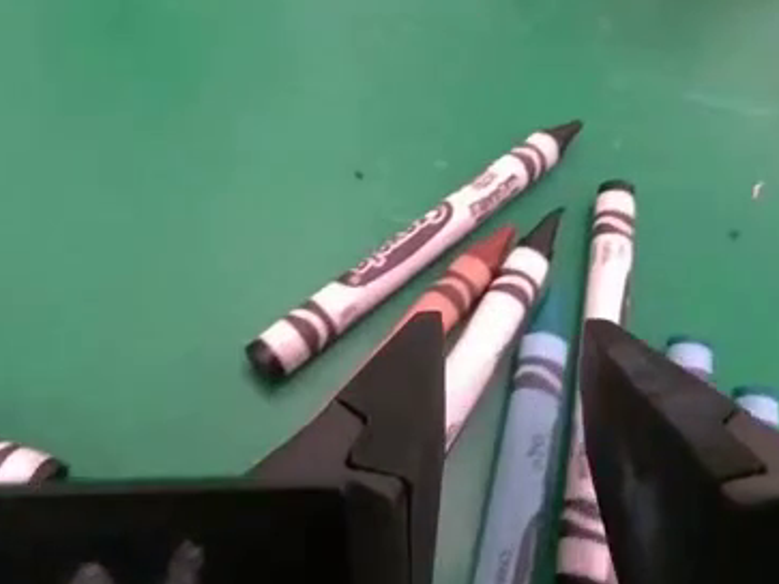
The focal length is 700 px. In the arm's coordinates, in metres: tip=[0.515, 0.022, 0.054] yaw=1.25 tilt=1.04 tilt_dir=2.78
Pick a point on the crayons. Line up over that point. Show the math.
Crayons: pixel (494, 305)
Going straight down, the gripper lands at: (497, 407)
Gap right in the picture ≈ 0.000 m
Gap up in the picture ≈ 0.019 m
Picture right, in the arm's axes = (cos(yaw), sin(yaw)) = (cos(1.25), sin(1.25)) = (0.315, 0.949)
Picture up, in the arm's axes = (-sin(yaw), cos(yaw)) = (-0.949, 0.315)
Move = gap right * picture right + gap up * picture up = 0.000 * (0.315, 0.949) + 0.019 * (-0.949, 0.315) = (-0.018, 0.006) m
Goal = tip + move = (0.515, 0.022) + (-0.018, 0.006) = (0.497, 0.028) m
Length of the move = sqrt((-0.018)^2 + 0.006^2) = 0.019 m
Already lined up (within 0.02 m)? 0.019 < 0.02, so yes
